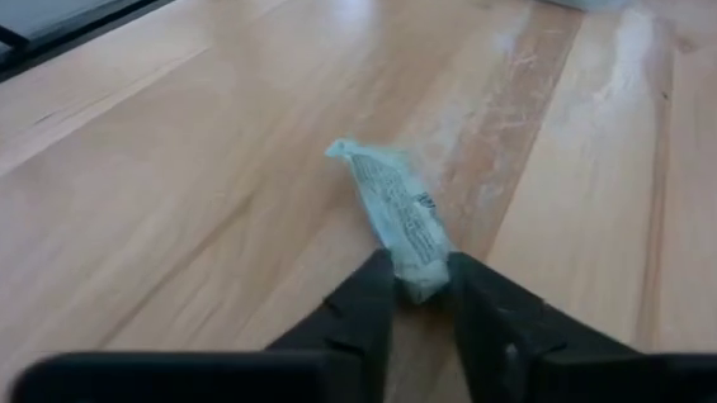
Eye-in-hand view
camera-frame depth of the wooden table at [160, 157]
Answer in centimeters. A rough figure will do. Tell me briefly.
12 centimeters, roughly.
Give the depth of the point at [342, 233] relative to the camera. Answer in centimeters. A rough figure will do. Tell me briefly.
Looks like 10 centimeters.
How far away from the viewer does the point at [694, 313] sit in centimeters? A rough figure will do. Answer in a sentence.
It's roughly 10 centimeters from the lens.
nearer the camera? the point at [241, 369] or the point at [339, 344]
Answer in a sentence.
The point at [241, 369] is in front.
